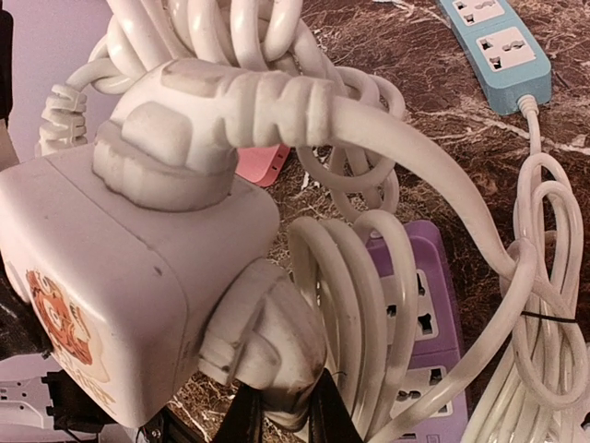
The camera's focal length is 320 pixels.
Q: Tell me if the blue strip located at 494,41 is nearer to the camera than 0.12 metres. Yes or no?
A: No
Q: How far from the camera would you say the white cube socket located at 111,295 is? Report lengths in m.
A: 0.044 metres
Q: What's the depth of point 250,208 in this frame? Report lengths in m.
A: 0.075 metres
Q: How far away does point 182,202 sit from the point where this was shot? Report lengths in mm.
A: 63 millimetres
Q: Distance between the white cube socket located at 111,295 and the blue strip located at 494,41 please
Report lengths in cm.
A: 24.9 centimetres
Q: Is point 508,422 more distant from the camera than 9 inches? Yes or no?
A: No
